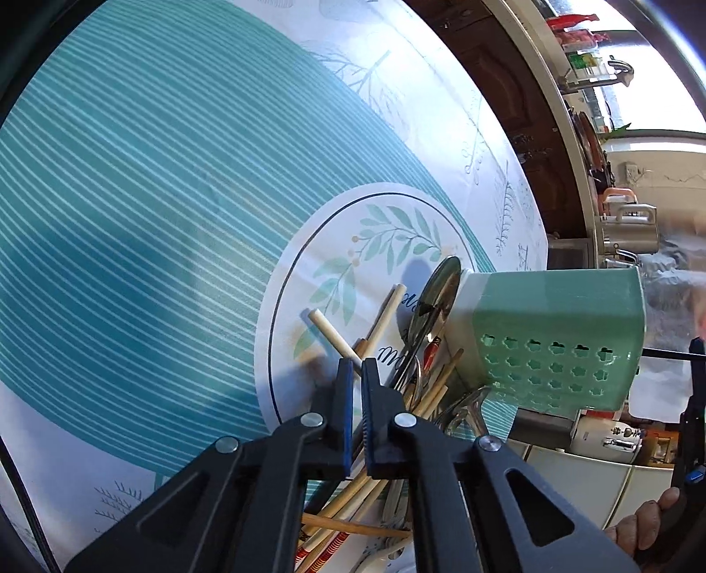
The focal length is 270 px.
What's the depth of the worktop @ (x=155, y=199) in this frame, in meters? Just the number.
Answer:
0.084
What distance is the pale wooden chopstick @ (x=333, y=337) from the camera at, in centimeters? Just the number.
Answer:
13.6
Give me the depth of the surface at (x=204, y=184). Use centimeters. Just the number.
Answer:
9.6
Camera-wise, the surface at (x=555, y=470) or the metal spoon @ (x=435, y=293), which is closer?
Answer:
metal spoon @ (x=435, y=293)
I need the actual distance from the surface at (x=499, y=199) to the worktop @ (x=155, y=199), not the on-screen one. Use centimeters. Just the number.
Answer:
33.0
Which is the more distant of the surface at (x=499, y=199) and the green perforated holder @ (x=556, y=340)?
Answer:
surface at (x=499, y=199)
